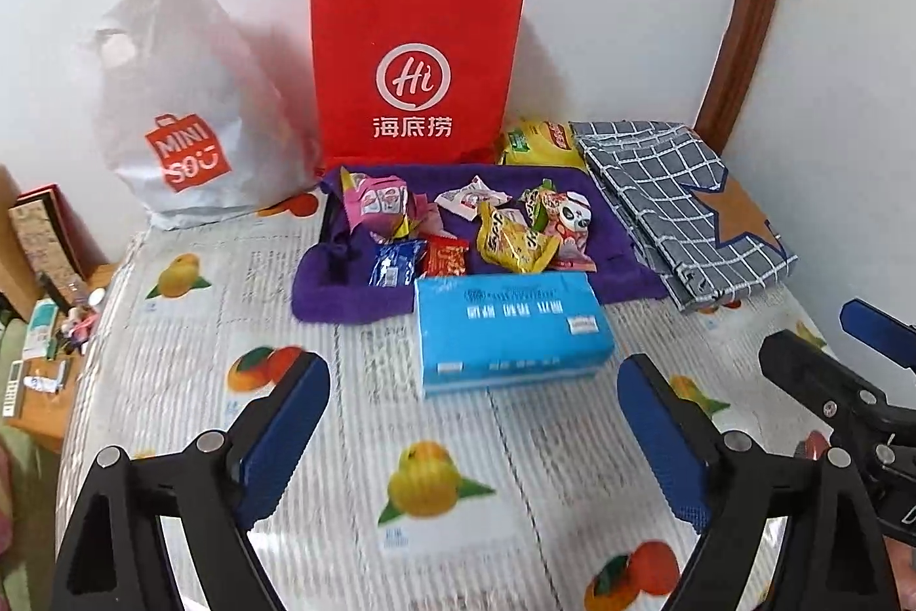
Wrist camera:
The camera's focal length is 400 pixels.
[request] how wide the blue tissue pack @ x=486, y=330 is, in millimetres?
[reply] About 91 millimetres, judging by the image.
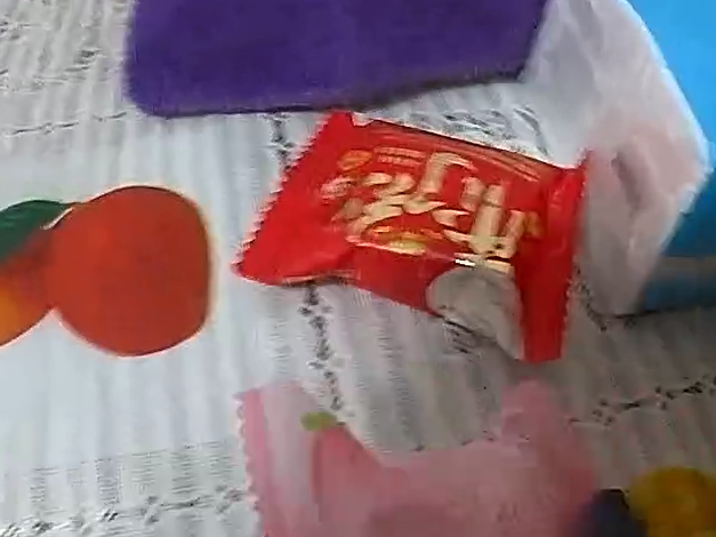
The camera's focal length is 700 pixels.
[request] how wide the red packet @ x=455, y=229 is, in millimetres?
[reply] About 39 millimetres, judging by the image.
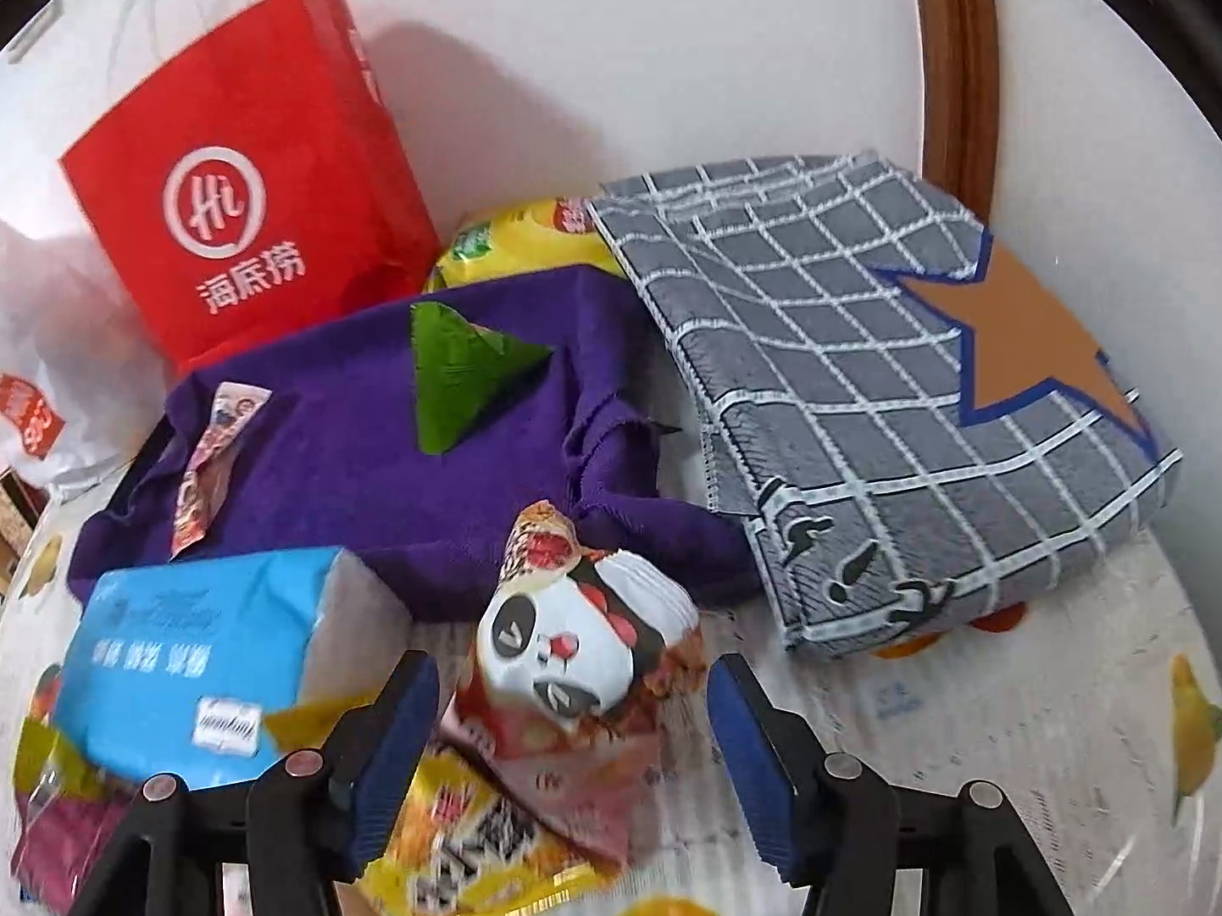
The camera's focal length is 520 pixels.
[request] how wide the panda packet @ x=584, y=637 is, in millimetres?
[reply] About 48 millimetres, judging by the image.
